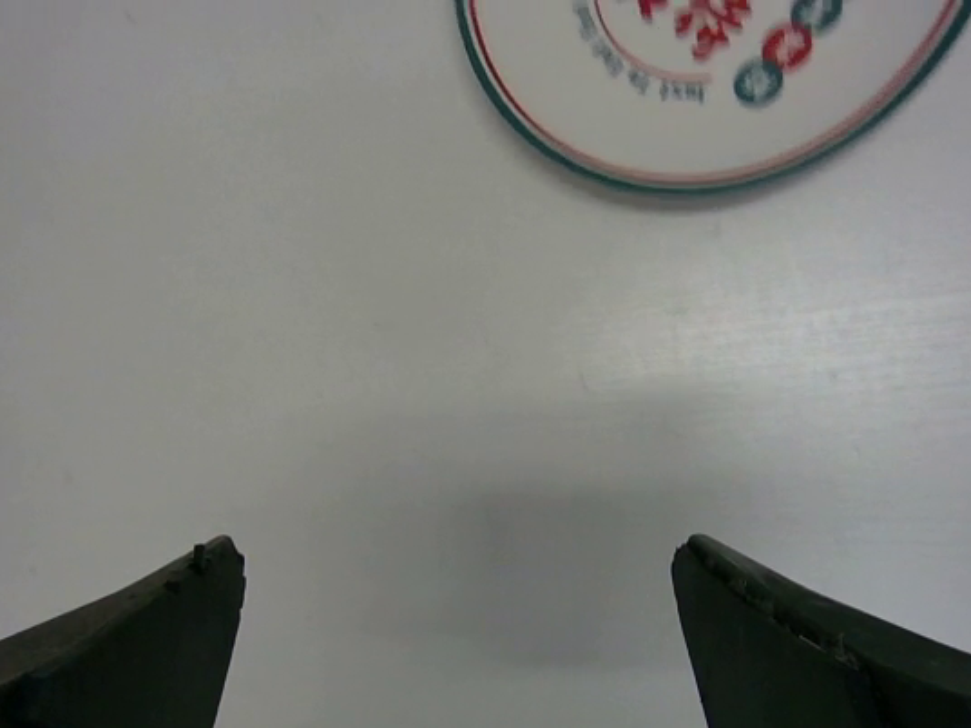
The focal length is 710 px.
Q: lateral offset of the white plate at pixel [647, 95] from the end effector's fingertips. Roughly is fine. right: 3 inches
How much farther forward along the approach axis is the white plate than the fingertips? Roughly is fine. 8 inches
